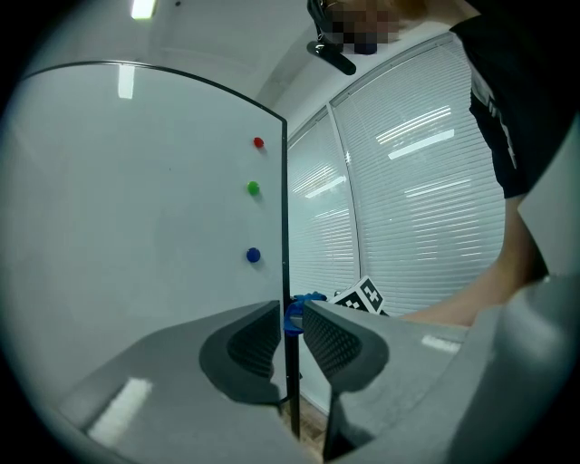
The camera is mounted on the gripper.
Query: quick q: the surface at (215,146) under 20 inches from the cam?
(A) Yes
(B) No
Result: A
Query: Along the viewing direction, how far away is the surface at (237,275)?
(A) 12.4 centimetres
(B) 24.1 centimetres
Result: B
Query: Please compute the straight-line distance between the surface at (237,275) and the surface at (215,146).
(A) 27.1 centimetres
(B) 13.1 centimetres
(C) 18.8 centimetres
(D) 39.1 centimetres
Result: A
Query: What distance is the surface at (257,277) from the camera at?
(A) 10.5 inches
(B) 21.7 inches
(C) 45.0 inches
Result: A
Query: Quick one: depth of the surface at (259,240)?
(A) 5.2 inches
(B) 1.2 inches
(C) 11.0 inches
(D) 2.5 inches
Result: C
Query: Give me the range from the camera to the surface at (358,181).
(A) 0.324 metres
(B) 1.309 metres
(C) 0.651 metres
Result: C
